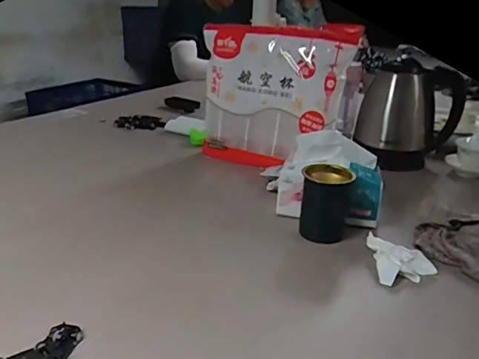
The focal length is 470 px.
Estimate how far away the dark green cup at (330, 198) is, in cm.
70.7
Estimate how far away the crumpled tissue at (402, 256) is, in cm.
63.6
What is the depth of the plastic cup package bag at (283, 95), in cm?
97.2
